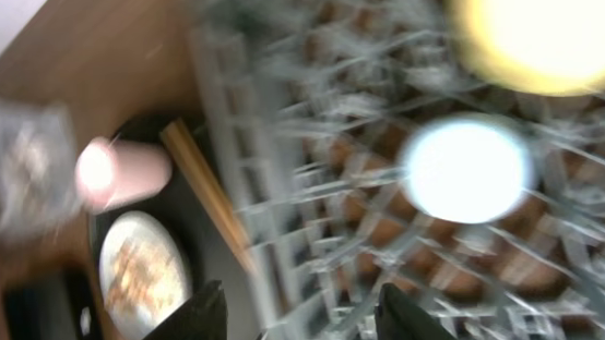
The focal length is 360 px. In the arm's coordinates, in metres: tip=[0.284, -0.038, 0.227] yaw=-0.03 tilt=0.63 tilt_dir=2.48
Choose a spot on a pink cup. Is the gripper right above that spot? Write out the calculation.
Pink cup: at (123, 167)
Spot straight below the gripper: (441, 197)
Gap right in the picture ≈ -0.356 m
Gap up in the picture ≈ 0.015 m
Picture right, in the arm's axes = (cos(yaw), sin(yaw)) = (cos(-0.03), sin(-0.03)) = (1.000, -0.030)
Picture up, in the arm's axes = (-sin(yaw), cos(yaw)) = (0.030, 1.000)
Move = gap right · picture right + gap up · picture up = -0.356 · (1.000, -0.030) + 0.015 · (0.030, 1.000) = (-0.356, 0.026) m
Goal = tip + move = (0.284, -0.038) + (-0.356, 0.026) = (-0.072, -0.012) m
Length of the move = √((-0.356)² + 0.026²) = 0.357 m
Lined up (within 0.02 m)? 0.357 ≥ 0.02, so no
